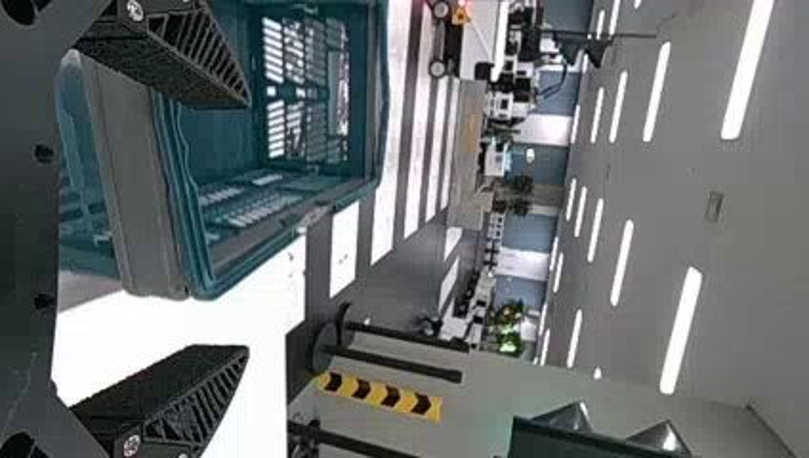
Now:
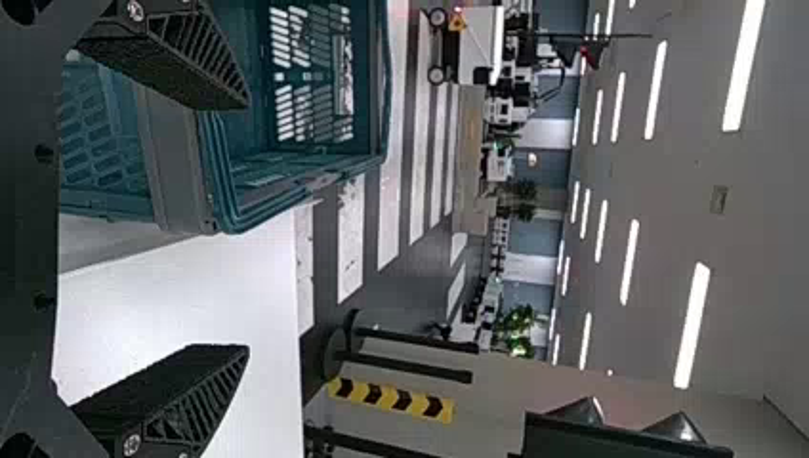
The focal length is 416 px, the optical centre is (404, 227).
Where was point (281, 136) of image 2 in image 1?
[272, 153]
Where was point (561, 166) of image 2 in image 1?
[559, 163]
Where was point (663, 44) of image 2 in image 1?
[666, 46]
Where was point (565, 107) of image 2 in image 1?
[565, 104]
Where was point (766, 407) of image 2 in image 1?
[749, 414]
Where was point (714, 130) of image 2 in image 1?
[713, 137]
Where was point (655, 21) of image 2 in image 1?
[660, 22]
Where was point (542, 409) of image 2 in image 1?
[530, 414]
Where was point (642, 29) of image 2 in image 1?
[646, 29]
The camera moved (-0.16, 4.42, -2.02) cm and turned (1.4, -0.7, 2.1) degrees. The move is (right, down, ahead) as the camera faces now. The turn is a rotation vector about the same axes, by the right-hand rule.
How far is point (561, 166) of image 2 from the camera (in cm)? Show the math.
In image 1: (559, 163)
Lens distortion: small
Without the rotation = (559, 163) rotated by (-1.4, 0.7, -2.1) degrees = (562, 167)
Shift in x = 562 - 561 = 1 px, too small to triangulate
Depth by eye ≈ 1185.1 cm
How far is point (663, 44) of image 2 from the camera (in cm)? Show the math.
In image 1: (666, 46)
Lens distortion: small
Without the rotation = (666, 46) rotated by (-1.4, 0.7, -2.1) degrees = (664, 47)
Shift in y = 47 - 44 = 3 px, too small to triangulate
Depth by eye ≈ 534.1 cm
